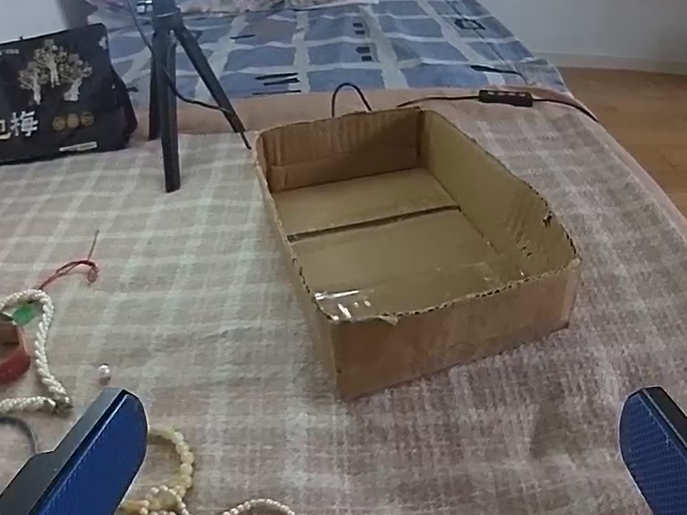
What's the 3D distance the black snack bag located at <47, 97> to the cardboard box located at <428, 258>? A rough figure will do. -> 48 cm.
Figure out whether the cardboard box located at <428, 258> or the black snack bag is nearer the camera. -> The cardboard box.
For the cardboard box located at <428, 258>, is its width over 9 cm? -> Yes.
